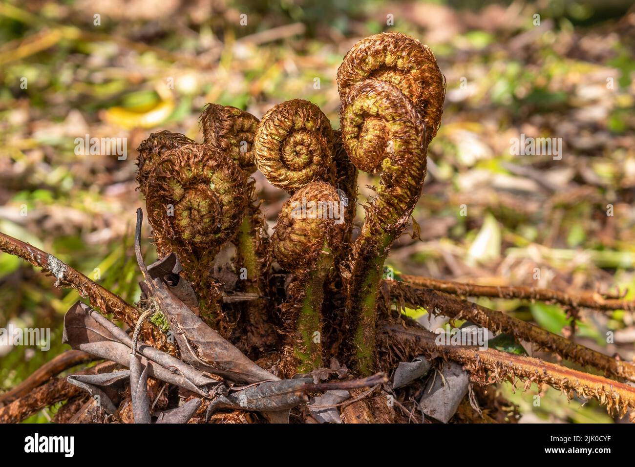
what is distance of the spot at pixel (344,261) to the camera
Answer in a sentence.
Answer: The camera is separated from the spot at pixel (344,261) by 18.5 inches.
Can you tell how much farther the camera is from the spot at pixel (82,321) than from the spot at pixel (397,103)? Answer in a sentence.
Answer: Taking the spot at pixel (397,103) as the reference, the spot at pixel (82,321) is farther away by 3.6 inches.
Could you estimate how far the spiral coil of frond seen at (385,149) is from the camera? Answer in a sentence.
Answer: The range from the camera to the spiral coil of frond seen at (385,149) is 16.4 inches.
what is distance between the spiral coil of frond seen at (385,149) and the spot at pixel (344,261)
Answer in a sentence.
Answer: The vector from the spiral coil of frond seen at (385,149) to the spot at pixel (344,261) has a length of 3.1 inches.
If I drew a straight line from the spot at pixel (397,103) to the spot at pixel (290,153), how long would it be? Answer in a sentence.
Answer: A straight line from the spot at pixel (397,103) to the spot at pixel (290,153) would be 2.6 inches long.
i need the depth for the spot at pixel (290,153)
Answer in a sentence.
Answer: From the viewpoint of this photo, the spot at pixel (290,153) is 17.6 inches away.
